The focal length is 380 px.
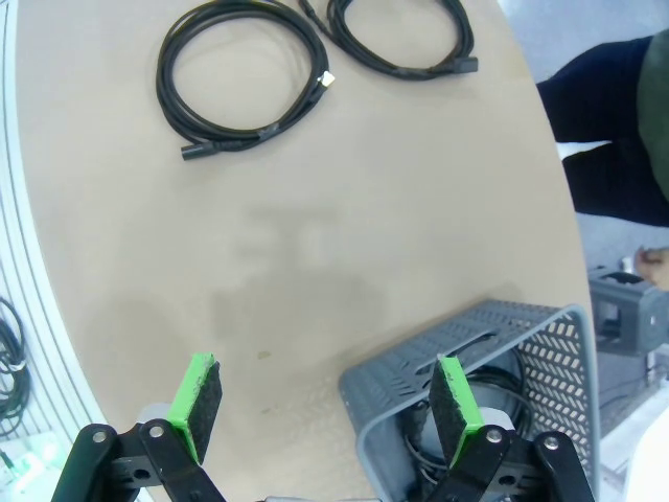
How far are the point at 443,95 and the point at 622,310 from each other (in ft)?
4.231

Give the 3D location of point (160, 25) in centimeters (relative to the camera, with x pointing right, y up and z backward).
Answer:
(-18.4, 24.6, -31.6)

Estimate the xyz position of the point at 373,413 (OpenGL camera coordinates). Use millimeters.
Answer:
(27, -109, -252)

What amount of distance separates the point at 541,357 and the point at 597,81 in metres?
0.535

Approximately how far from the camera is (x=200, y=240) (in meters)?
0.338

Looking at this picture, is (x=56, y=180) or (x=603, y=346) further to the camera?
(x=603, y=346)

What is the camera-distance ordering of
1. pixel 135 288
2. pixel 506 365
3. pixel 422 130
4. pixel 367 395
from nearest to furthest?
pixel 367 395
pixel 135 288
pixel 422 130
pixel 506 365

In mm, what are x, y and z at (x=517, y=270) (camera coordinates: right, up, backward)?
(208, -12, -399)

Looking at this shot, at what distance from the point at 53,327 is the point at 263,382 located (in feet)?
1.150

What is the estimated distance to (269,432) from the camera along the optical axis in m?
0.358

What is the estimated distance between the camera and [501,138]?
0.387m

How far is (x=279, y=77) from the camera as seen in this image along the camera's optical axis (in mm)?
342

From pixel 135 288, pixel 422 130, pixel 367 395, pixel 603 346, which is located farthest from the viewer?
pixel 603 346

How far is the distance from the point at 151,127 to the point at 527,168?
409 mm

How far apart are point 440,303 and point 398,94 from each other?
0.222 metres

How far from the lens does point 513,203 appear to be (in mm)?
394

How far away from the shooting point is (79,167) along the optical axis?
0.311 m

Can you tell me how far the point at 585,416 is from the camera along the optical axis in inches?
11.91

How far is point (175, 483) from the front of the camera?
2.71 inches

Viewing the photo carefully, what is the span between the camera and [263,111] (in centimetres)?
34.2

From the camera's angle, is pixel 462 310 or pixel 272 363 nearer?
pixel 272 363

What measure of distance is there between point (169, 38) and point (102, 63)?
0.260ft

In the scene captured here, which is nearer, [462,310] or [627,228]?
[462,310]
